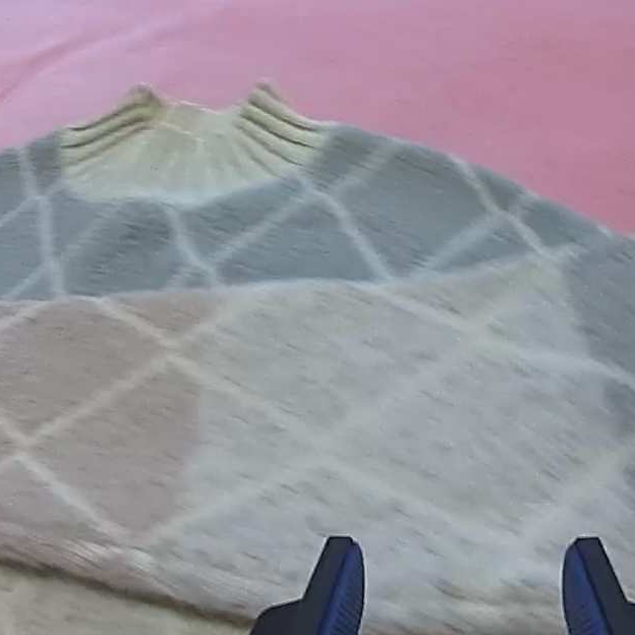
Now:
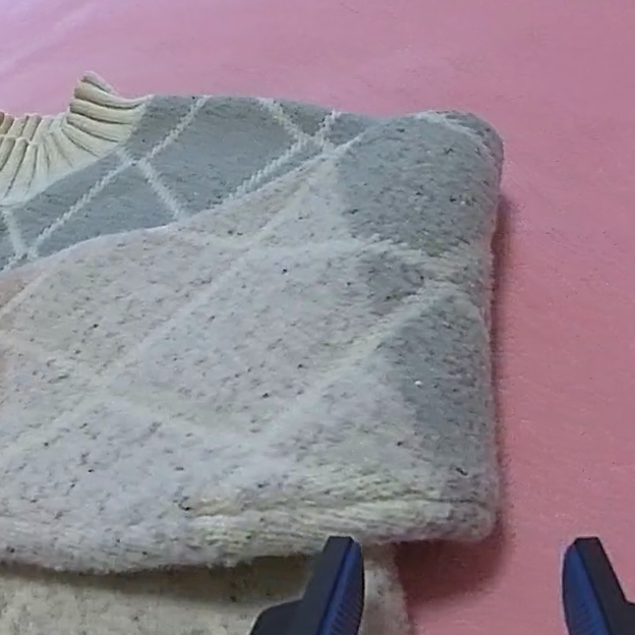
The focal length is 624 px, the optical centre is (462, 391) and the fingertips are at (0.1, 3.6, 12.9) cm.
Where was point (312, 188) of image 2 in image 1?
[538, 288]
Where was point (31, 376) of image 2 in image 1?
[232, 419]
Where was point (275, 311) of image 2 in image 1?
[516, 413]
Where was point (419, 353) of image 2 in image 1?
out of view
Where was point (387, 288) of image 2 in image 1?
[623, 414]
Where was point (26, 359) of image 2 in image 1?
[224, 399]
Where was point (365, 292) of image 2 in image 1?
[608, 416]
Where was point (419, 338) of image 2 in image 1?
out of view
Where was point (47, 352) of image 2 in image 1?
[249, 396]
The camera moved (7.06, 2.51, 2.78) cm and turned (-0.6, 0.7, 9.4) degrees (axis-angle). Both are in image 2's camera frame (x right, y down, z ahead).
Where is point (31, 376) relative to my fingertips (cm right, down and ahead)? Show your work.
In image 1: (232, 419)
Lens distortion: too large to triangulate
Depth ~ 17.9 cm
Right of the camera ~ -15.0 cm
Down from the camera ~ -0.5 cm
Offset = (right, down, depth) - fingertips = (-15.0, -0.5, 17.9) - (0.1, 3.6, 12.9) = (-15.1, -4.1, 5.0) cm
Would the fingertips close on that exact spot? no
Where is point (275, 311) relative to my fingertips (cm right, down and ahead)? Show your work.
In image 1: (516, 413)
Lens distortion: small
Without the rotation = (516, 413) rotated by (0.6, -0.7, -9.4) degrees = (511, 398)
Disparity in x = 511 - 275 = 236 px
Pixels from centre = 511 - 462 = 49 px
Depth = (focal length * move right - pixels from centre * move ahead) / disparity = (624 * 7.06 - 49 * 2.78) / 236 = (4405.44 - 136.22) / 236 = 4269.22 / 236 = 18.1 cm
Right of the camera ~ -5.6 cm
Down from the camera ~ -2.4 cm
Offset = (right, down, depth) - fingertips = (-5.6, -2.4, 18.1) - (0.1, 3.6, 12.9) = (-5.7, -6.0, 5.2) cm
Would the fingertips close on that exact spot? no
